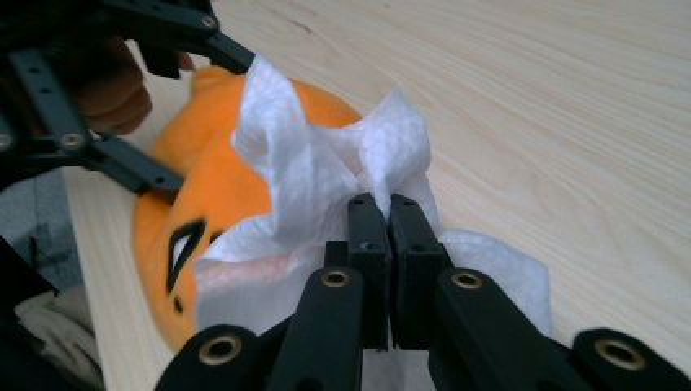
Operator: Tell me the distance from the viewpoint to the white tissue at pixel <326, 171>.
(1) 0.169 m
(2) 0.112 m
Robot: 2
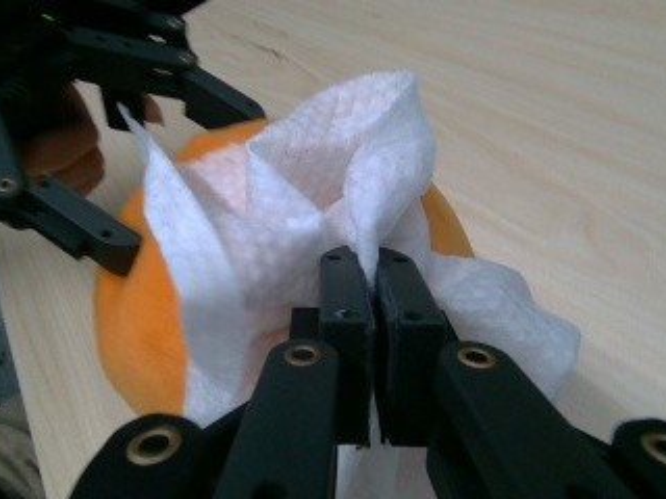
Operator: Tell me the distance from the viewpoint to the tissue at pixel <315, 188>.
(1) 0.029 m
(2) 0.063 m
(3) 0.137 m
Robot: 3
